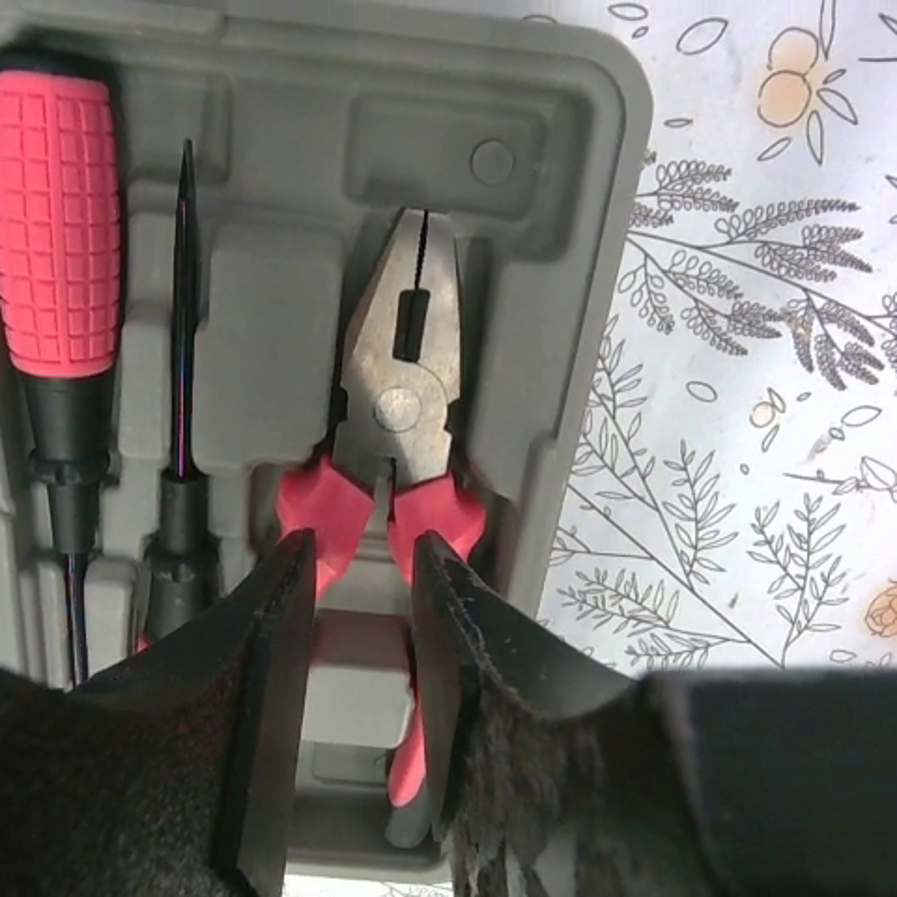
Mirror this picture across its horizontal midline: is the flower-printed table cover at <759, 512> now right or left of centre? Answer: right
If a tool sweeps the thicker pink-red-handled screwdriver at <49, 116> leftward in the camera image, does the thicker pink-red-handled screwdriver at <49, 116> get closer to the pliers at <398, 378>? Answer: no
